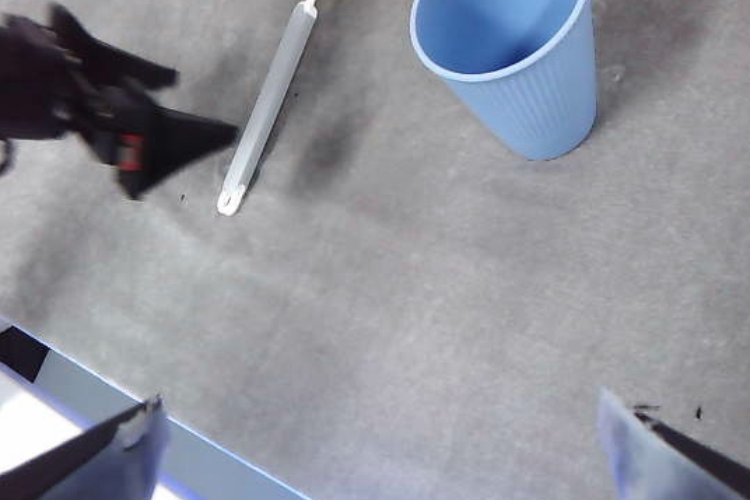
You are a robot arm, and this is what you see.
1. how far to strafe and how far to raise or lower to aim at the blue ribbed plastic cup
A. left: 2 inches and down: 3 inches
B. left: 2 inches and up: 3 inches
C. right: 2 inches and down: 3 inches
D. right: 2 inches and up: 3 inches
D
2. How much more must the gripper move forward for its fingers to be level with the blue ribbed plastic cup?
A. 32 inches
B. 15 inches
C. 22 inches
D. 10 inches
D
